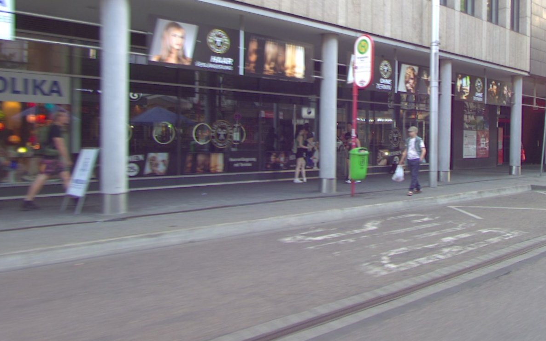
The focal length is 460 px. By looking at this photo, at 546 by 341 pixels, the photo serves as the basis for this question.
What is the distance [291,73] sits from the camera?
34.3ft

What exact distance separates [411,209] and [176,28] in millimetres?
5846

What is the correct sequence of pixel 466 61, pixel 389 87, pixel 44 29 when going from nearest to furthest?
pixel 44 29
pixel 389 87
pixel 466 61

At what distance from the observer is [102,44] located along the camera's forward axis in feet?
26.3

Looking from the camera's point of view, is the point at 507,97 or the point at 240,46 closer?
the point at 240,46

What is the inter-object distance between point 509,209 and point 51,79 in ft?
33.9

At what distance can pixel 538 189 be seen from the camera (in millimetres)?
12702

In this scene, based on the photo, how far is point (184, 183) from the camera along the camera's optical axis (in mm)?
12501

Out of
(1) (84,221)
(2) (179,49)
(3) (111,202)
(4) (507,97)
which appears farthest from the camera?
(4) (507,97)

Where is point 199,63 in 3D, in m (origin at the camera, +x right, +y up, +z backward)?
(-1.43, 2.03, -9.07)

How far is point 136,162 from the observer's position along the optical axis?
38.5 feet

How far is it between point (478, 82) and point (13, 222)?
1395 centimetres

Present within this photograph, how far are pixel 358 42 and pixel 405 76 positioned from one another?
10.3 feet

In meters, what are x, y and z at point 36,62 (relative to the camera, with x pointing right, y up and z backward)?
(-5.08, 2.27, -10.38)

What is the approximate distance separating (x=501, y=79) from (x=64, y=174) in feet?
48.0

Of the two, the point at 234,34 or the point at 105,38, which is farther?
the point at 234,34

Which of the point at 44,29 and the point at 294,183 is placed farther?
the point at 294,183

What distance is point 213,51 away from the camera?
30.4 ft

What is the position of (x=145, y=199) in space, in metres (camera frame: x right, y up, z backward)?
(-2.56, -0.56, -9.68)

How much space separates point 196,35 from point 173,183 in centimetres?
446

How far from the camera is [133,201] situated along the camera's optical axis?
947 cm

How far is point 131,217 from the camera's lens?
789cm

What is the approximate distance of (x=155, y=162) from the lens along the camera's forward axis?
12025mm
